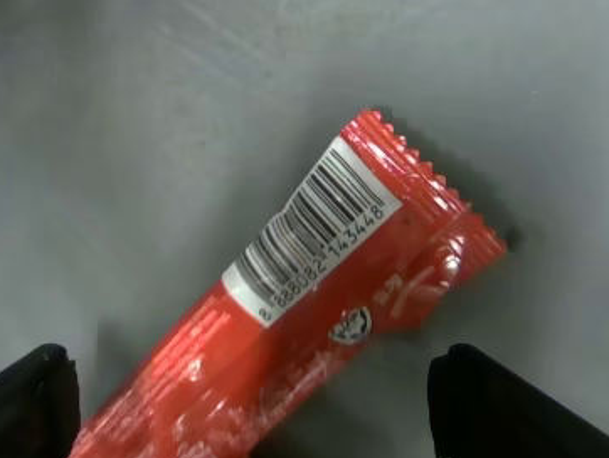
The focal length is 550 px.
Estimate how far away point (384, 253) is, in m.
0.091
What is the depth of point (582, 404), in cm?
10.3
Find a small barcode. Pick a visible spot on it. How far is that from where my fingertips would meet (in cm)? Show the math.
Where the fingertips would meet: pixel (254, 372), depth: about 9.5 cm
Small barcode: pixel (338, 206), depth: about 9.2 cm
Forward = object depth - fingertip depth = 9.2 - 9.5 = -0.3 cm
Right of the fingertips: about 1.4 cm
Down from the fingertips: about -2.9 cm
Distance = sqrt(forward^2 + right^2 + down^2) = sqrt((-0.3)^2 + 1.4^2 + (-2.9)^2) = 3.2 cm
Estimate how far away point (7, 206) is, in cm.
11.2
